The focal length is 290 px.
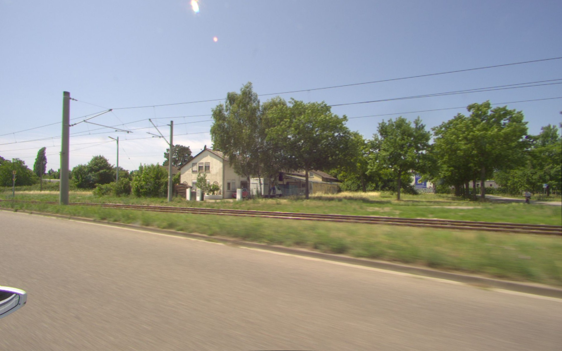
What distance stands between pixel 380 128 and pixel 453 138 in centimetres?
820

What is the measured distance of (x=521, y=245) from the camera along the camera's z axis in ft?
18.6

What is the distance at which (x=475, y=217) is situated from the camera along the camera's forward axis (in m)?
16.1

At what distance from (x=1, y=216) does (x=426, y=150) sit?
35.1 m

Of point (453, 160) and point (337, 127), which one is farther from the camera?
point (453, 160)

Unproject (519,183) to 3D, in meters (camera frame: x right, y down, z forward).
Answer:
(59.38, 0.73, 71.64)

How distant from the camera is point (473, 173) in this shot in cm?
4330

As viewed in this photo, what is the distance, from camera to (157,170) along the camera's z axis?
36.3 metres

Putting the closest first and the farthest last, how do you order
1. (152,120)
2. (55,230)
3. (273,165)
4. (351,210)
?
1. (55,230)
2. (351,210)
3. (152,120)
4. (273,165)

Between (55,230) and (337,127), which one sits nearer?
(55,230)

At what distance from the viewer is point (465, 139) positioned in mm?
37883

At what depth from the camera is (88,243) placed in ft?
23.3

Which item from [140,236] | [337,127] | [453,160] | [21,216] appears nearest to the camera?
[140,236]

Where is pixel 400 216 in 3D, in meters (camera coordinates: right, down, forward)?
(7.11, 2.08, 17.18)

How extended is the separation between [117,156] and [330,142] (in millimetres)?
28770

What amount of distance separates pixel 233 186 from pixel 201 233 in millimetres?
36874

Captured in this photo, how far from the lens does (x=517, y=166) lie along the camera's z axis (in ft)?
119

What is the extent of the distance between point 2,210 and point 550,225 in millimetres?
28020

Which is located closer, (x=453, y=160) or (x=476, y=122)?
(x=476, y=122)

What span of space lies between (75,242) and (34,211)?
957 cm

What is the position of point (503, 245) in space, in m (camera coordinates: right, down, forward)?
(4.62, 1.29, 5.96)

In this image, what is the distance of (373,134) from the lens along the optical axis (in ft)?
122

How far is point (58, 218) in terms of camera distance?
38.1 ft
